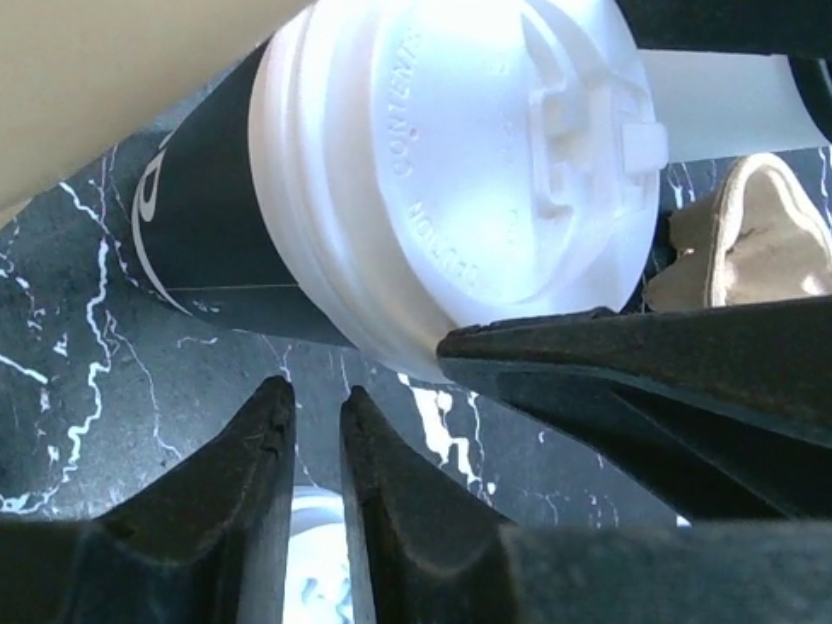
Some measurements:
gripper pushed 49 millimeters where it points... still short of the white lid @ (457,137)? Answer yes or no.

no

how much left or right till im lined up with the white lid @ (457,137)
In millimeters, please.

25 millimeters to the right

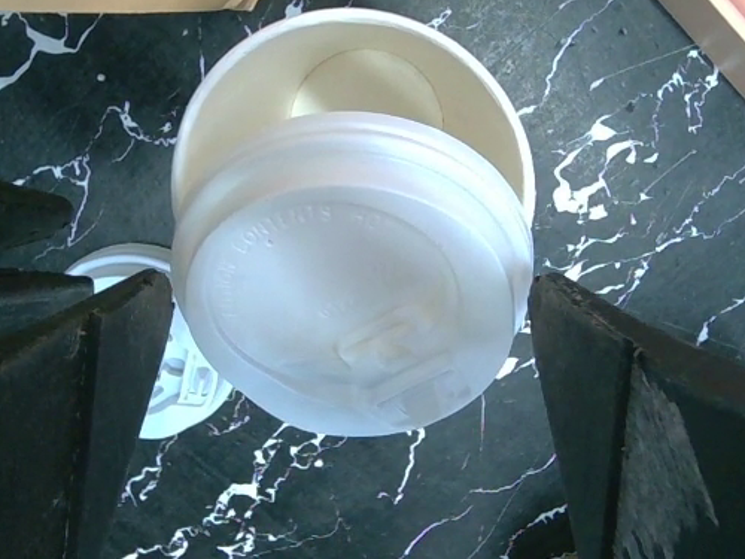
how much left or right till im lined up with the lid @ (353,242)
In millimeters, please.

2 millimeters to the right

